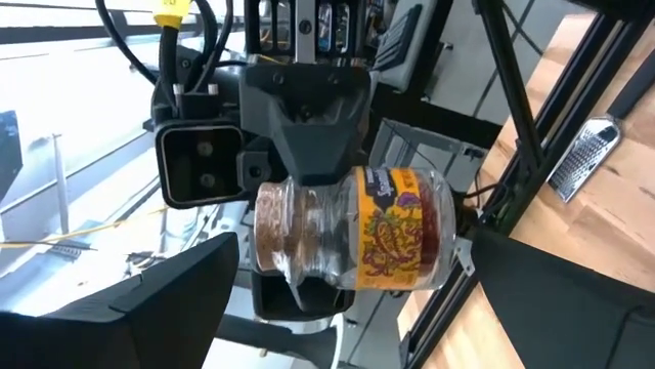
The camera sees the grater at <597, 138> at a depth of 0.424 m.
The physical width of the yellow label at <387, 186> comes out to 0.017 m.
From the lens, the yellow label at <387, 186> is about 0.097 m away.
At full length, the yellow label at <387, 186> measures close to 0.036 m.
